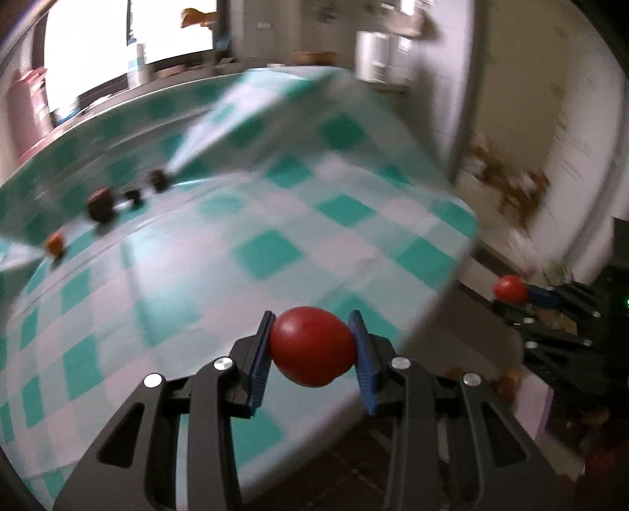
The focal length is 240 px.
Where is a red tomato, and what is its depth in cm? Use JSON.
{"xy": [312, 346], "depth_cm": 9.0}
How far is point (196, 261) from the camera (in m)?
0.223
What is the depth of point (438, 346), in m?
0.837
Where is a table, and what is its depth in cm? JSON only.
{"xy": [274, 251], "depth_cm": 23.3}
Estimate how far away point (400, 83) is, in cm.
90.8
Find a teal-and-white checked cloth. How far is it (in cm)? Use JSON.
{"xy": [346, 133], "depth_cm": 34.0}
